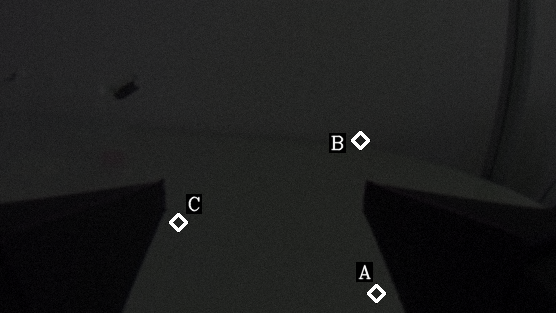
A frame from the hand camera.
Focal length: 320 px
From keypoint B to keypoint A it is 0.557 m.
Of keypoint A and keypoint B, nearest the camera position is keypoint A.
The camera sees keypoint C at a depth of 0.426 m.
